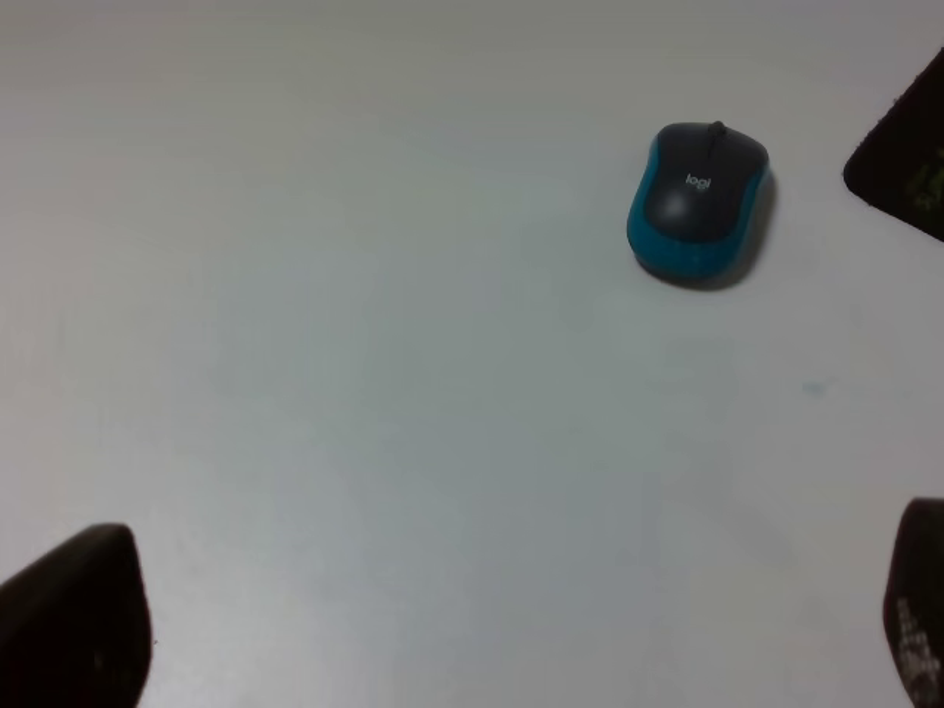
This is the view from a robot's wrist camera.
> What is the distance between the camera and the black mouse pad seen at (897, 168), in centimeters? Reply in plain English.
The camera is 46.1 centimeters from the black mouse pad seen at (897, 168).
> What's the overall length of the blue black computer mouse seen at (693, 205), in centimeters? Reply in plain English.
I'd put the blue black computer mouse seen at (693, 205) at 7.9 centimeters.
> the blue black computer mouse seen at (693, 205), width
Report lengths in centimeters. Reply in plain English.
About 5.2 centimeters.
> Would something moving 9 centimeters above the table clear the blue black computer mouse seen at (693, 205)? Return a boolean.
True
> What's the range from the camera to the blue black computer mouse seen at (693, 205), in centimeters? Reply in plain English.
Around 40.7 centimeters.
